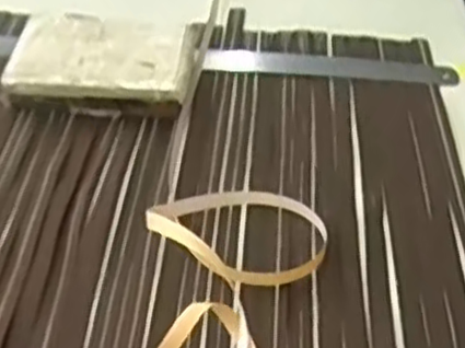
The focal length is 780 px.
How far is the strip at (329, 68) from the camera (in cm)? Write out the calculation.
Edge pixels: (204, 59), (458, 75)
Real size: about 22.4 cm
Apparent size = sqrt((458 - 204)^2 + (75 - 59)^2) = 255 px
Depth = focal length * real size / apparent size = 780 * 22.4 / 255 = 68.5 cm
